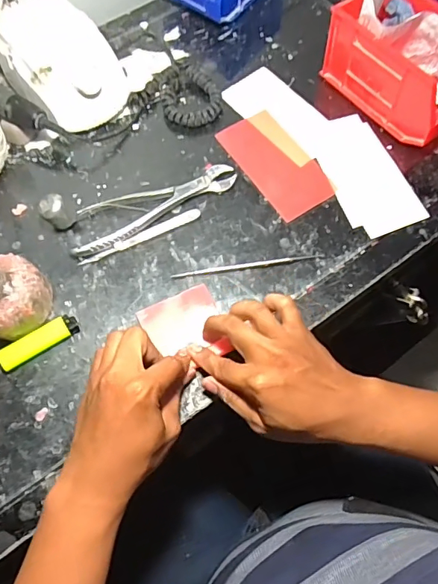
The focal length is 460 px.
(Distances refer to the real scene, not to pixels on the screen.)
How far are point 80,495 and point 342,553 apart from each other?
202 mm

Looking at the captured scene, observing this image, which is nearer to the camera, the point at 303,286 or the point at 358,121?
the point at 303,286

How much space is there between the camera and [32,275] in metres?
0.438

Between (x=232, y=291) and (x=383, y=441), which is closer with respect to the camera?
(x=383, y=441)

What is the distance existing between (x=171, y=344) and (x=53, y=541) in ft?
0.623

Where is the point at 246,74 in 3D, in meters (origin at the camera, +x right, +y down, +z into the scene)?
(0.035, -0.270, 0.590)

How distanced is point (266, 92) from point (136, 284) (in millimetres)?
291

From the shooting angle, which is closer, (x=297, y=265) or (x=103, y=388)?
(x=103, y=388)

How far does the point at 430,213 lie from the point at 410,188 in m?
0.037

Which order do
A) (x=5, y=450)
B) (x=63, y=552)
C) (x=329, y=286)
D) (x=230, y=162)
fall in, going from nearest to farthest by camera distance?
(x=63, y=552)
(x=5, y=450)
(x=329, y=286)
(x=230, y=162)

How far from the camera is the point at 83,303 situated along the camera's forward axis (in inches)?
18.61

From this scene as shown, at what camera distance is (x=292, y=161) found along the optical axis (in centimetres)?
53.8

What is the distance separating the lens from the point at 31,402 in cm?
43.4

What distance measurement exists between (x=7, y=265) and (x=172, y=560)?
0.384 meters

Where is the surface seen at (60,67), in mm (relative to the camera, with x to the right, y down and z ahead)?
(-167, -237, 510)

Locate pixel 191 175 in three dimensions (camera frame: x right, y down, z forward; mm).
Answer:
(-31, -131, 534)

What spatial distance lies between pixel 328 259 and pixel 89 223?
260 mm

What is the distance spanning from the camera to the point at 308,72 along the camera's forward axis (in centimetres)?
59.1

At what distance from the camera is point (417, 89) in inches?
18.96

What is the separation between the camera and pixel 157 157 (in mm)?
544

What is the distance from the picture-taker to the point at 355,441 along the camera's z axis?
1.222ft

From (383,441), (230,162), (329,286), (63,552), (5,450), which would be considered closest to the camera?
(63,552)

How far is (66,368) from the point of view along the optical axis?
1.464ft
